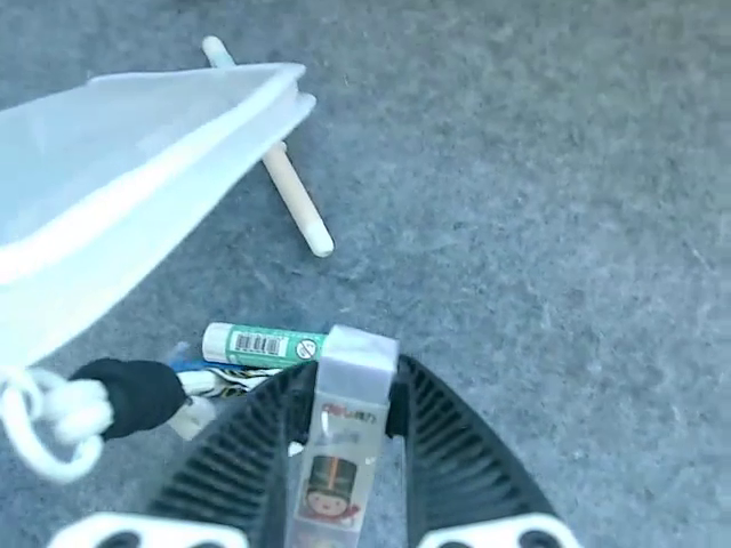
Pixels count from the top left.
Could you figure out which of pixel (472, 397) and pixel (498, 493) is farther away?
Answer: pixel (472, 397)
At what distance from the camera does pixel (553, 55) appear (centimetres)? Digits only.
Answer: 26.5
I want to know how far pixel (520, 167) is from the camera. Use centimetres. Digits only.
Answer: 25.8
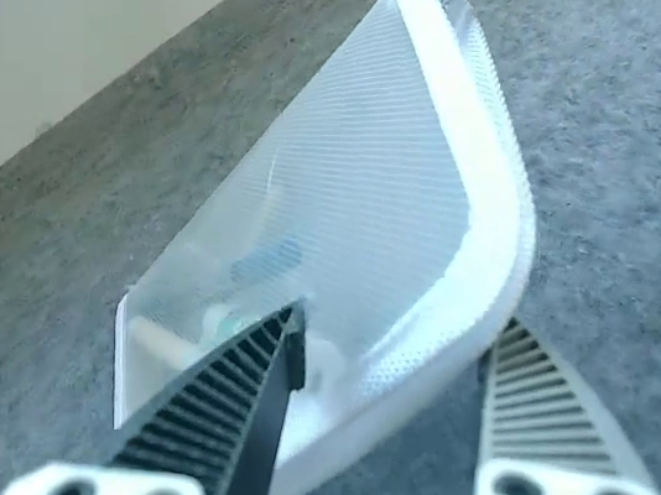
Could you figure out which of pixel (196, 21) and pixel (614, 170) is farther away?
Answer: pixel (196, 21)
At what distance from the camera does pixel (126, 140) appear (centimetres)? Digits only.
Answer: 39.4
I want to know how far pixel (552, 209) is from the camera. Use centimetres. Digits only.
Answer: 25.5
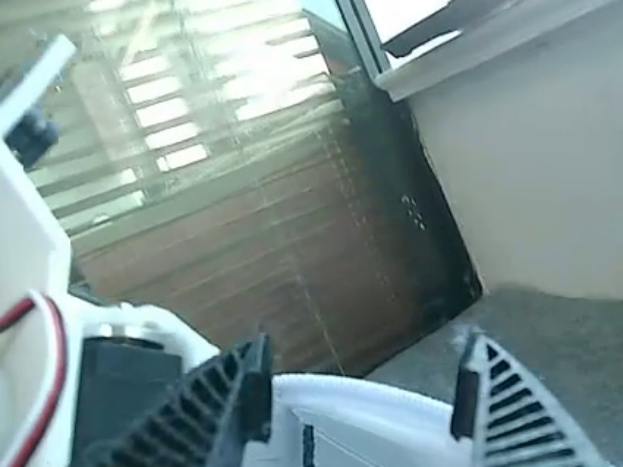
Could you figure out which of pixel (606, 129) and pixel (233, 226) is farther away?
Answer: pixel (233, 226)
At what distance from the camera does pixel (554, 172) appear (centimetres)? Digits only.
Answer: 58.9
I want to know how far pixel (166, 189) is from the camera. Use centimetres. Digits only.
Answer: 68.8
